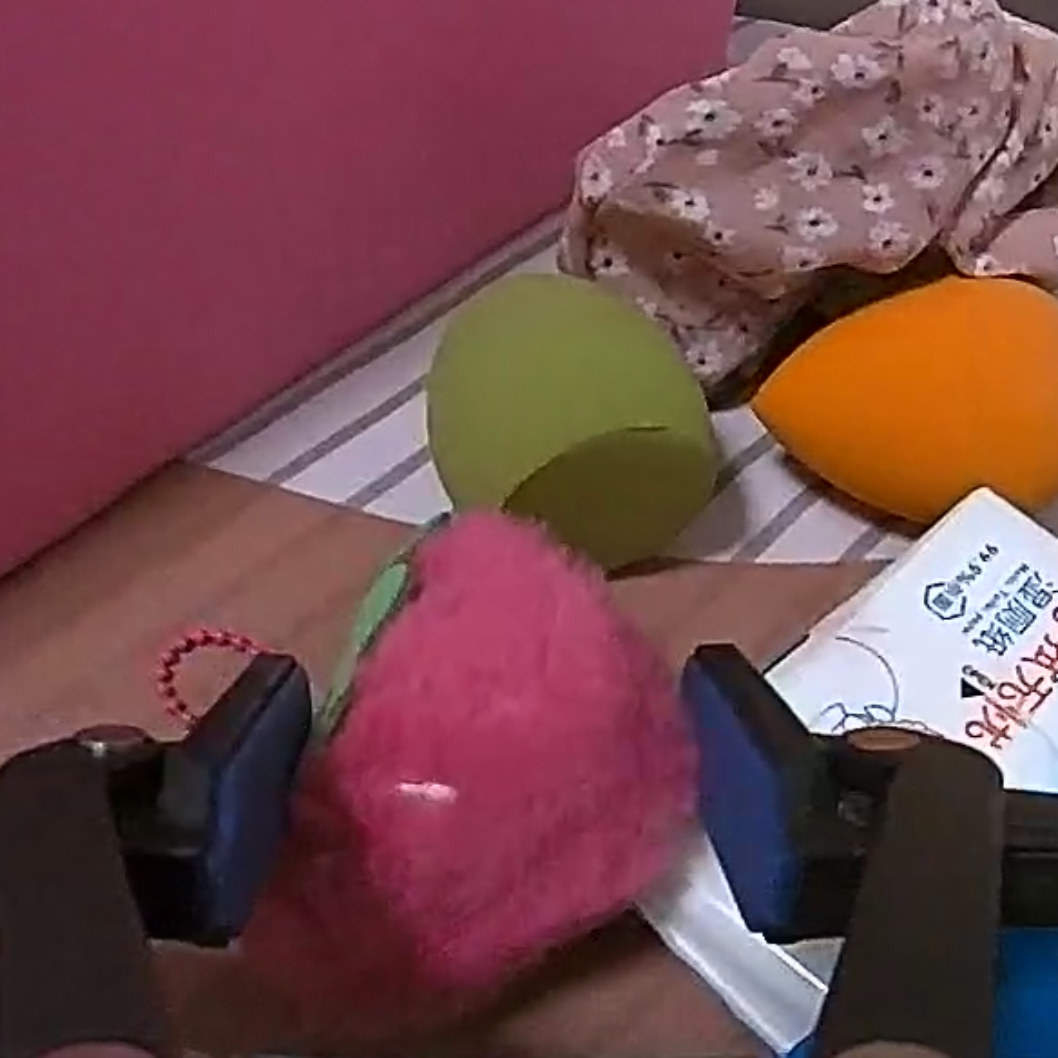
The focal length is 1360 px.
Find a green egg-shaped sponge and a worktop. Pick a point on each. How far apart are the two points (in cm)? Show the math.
Green egg-shaped sponge: pixel (566, 421), depth: about 18.2 cm
Worktop: pixel (82, 631), depth: about 19.6 cm
Difference in the image plane: about 7.8 cm
Depth difference = 19.6 - 18.2 = 1.4 cm
Distance = sqrt(difference in the image plane^2 + depth difference^2) = sqrt(7.8^2 + 1.4^2) = 7.9 cm
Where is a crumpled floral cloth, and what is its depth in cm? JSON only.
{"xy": [874, 167], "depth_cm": 18.8}
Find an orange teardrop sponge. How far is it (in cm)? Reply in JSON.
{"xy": [937, 394], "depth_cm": 19.2}
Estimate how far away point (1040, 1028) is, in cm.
12.4
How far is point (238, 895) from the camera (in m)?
0.105
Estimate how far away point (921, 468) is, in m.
0.195
